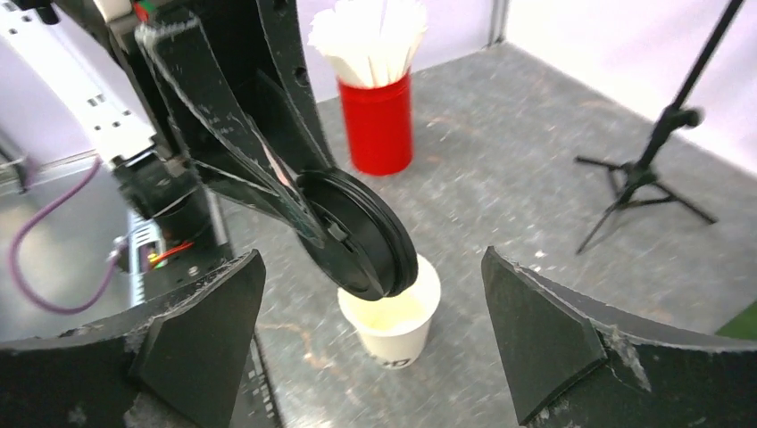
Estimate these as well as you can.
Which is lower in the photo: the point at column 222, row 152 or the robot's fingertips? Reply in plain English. The robot's fingertips are lower in the photo.
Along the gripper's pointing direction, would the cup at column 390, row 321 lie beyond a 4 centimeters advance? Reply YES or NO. YES
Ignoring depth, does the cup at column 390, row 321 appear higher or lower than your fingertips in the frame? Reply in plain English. The cup at column 390, row 321 is lower in the frame.
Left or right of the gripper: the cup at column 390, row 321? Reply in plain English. Confirmed: right.
